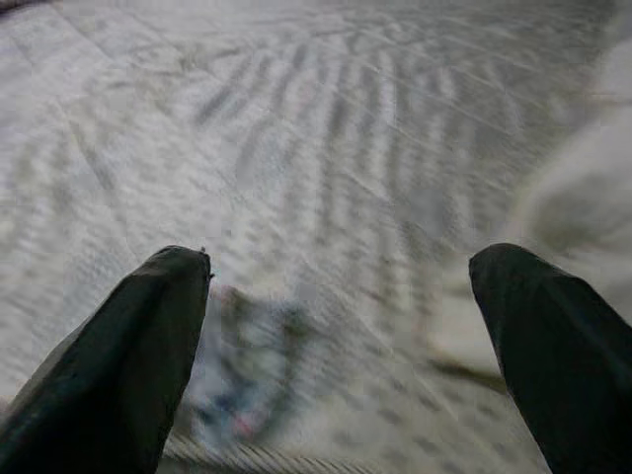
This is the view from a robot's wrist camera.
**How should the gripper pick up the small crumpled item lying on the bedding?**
Pinch a raised fold of it gently and lift, taking care not to grab the sheet beneath.

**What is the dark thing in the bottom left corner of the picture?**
It is one of the gripper's fingers.

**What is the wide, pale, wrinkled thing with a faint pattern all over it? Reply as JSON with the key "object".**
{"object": "patterned bed sheet or mattress cover"}

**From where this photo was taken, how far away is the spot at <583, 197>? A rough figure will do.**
0.22 m

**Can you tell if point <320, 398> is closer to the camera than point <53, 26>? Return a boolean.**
true

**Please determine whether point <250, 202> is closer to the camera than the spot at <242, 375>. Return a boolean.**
false

